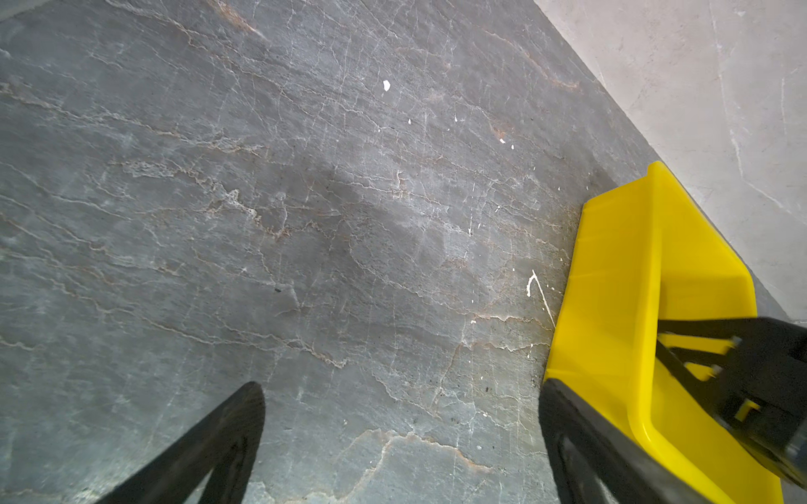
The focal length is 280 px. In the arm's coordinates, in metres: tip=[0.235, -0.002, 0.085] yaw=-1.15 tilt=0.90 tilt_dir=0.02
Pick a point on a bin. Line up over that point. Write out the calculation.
Bin: at (612, 284)
Where the gripper would land: (337, 384)
Offset right in the image ≈ 0.210 m
Offset up in the image ≈ 0.063 m
Image right, in the arm's axes = (cos(yaw), sin(yaw)) = (cos(-1.15), sin(-1.15)) = (0.408, -0.913)
Image up, in the arm's axes = (-sin(yaw), cos(yaw)) = (0.913, 0.408)
Move = offset right × image right + offset up × image up = 0.210 × (0.408, -0.913) + 0.063 × (0.913, 0.408) = (0.143, -0.166) m
Goal = tip + move = (0.235, -0.002) + (0.143, -0.166) = (0.378, -0.168) m
Length of the move = √(0.143² + (-0.166)²) = 0.219 m
Lined up before the move (within 0.02 m)? 0.219 ≥ 0.02, so no
